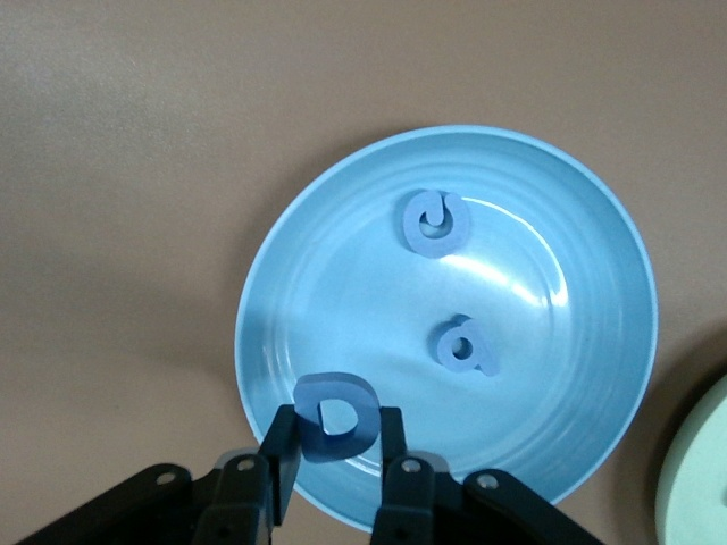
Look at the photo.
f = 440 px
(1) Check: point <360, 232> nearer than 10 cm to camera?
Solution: no
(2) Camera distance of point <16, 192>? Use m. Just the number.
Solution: 0.194
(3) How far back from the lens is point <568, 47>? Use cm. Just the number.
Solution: 20.9
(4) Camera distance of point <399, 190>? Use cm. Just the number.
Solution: 20.3
